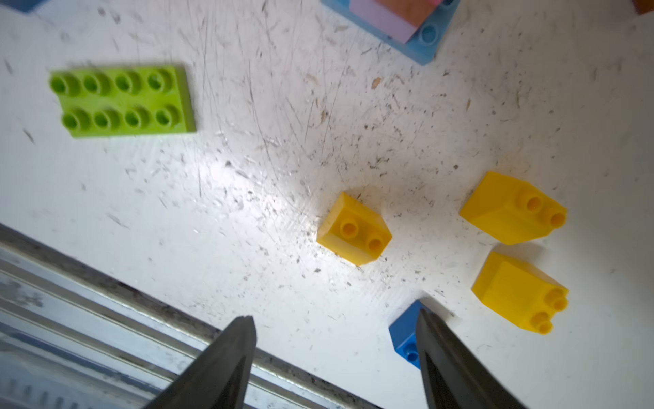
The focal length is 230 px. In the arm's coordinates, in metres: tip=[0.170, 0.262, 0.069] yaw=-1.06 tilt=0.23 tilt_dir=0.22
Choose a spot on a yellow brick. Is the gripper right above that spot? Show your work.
Yellow brick: pixel (507, 208)
Spot straight below the gripper: (326, 254)
Error right in the picture: about 0.093 m
Error up in the picture: about 0.039 m
Picture right, in the arm's axes = (cos(yaw), sin(yaw)) = (cos(-1.06), sin(-1.06)) = (0.489, -0.872)
Picture up, in the arm's axes = (-sin(yaw), cos(yaw)) = (0.872, 0.489)
Move = error right * picture right + error up * picture up = 0.093 * (0.489, -0.872) + 0.039 * (0.872, 0.489) = (0.079, -0.062) m
New position = tip + move = (0.170, 0.262) + (0.079, -0.062) = (0.249, 0.200) m
Distance to move = sqrt(0.079^2 + (-0.062)^2) = 0.100 m
Lined up (within 0.02 m)? 0.100 >= 0.02, so no
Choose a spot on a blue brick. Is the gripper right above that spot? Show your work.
Blue brick: pixel (419, 48)
Spot straight below the gripper: (326, 254)
Error right in the picture: about 0.047 m
Error up in the picture: about 0.114 m
Picture right, in the arm's axes = (cos(yaw), sin(yaw)) = (cos(-1.06), sin(-1.06)) = (0.489, -0.872)
Picture up, in the arm's axes = (-sin(yaw), cos(yaw)) = (0.872, 0.489)
Move = error right * picture right + error up * picture up = 0.047 * (0.489, -0.872) + 0.114 * (0.872, 0.489) = (0.122, 0.015) m
New position = tip + move = (0.170, 0.262) + (0.122, 0.015) = (0.292, 0.277) m
Distance to move = sqrt(0.122^2 + 0.015^2) = 0.123 m
Lined up (within 0.02 m)? 0.123 >= 0.02, so no
